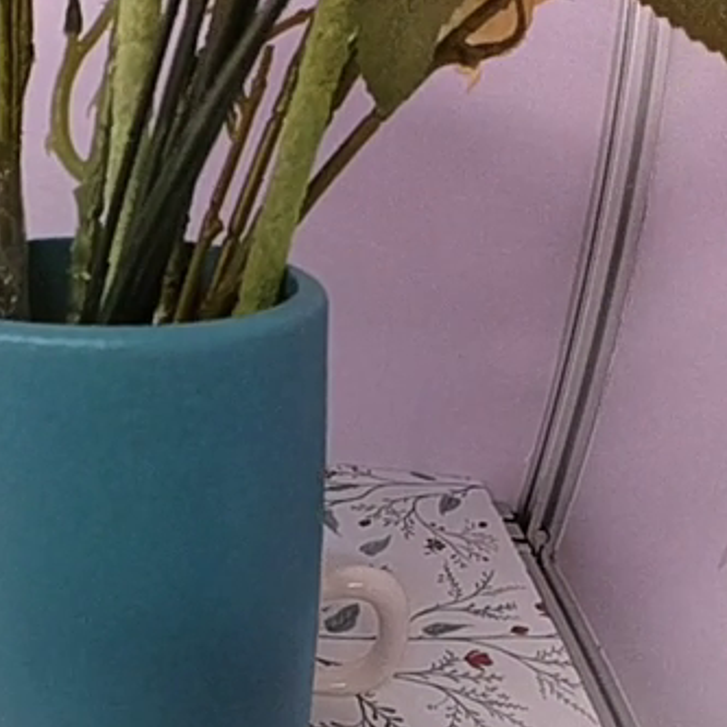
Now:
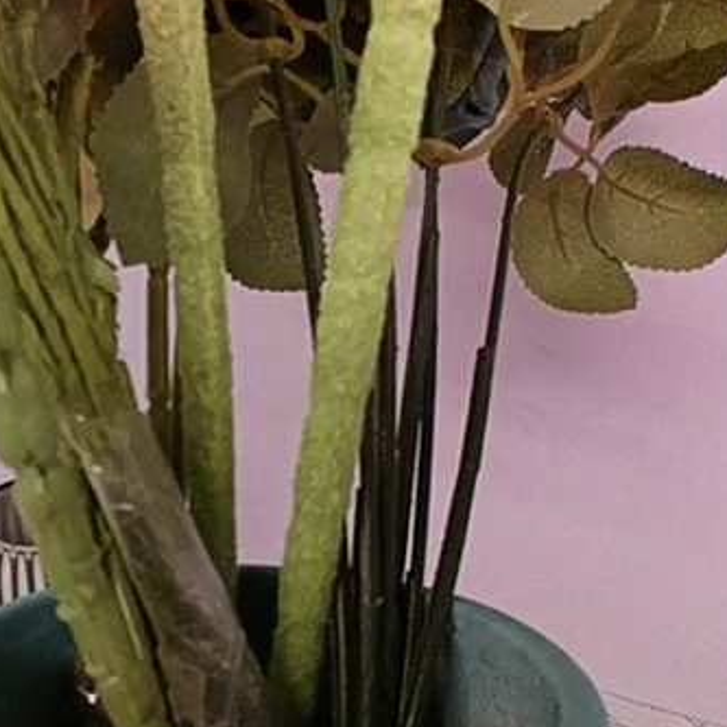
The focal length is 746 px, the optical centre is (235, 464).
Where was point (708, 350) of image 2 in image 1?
hidden
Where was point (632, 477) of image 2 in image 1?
hidden
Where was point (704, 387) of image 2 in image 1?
hidden
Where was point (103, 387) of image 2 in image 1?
moved
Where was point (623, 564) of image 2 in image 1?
hidden
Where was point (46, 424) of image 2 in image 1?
moved
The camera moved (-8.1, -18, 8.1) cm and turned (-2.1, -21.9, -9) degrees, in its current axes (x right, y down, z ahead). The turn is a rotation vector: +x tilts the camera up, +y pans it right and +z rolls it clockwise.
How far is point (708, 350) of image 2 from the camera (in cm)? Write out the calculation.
In image 1: hidden, so can't triangulate
Estimated depth ≈ 34.2 cm
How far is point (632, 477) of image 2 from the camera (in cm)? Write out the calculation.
In image 1: hidden, so can't triangulate
Estimated depth ≈ 39.0 cm
